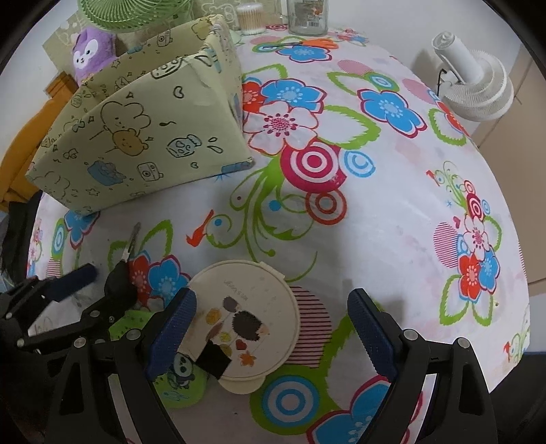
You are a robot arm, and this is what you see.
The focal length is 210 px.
the depth at the spot at pixel column 295, row 174 in cm? No need to be exact.
Answer: 15 centimeters
Could you tell me how far apart the spot at pixel column 257, row 329 and the spot at pixel column 243, row 218 really are in cm? No need to be exact.
Answer: 8 centimeters
What's the depth to the spot at pixel column 194, row 60 in cm? No need to be exact.
Answer: 7 centimeters
How far back from the spot at pixel column 135, row 299 is the spot at pixel column 352, row 115 along the optical axis in cm? No need to be exact.
Answer: 4 centimeters
How far back from the lens is the spot at pixel column 181, row 153 in cm? No need to be exact.
Answer: 12 centimeters
Is the spot at pixel column 243, row 218 out past 7 centimeters from the camera? (yes/no)
Answer: yes
If I'm looking through this camera, how far away is the spot at pixel column 257, row 329 in cm? No need to be exact.
Answer: 11 centimeters
Estimate the distance that separates the spot at pixel column 352, row 115 and the spot at pixel column 135, row 299. [cm] No need to be exact.
Answer: 25 centimeters
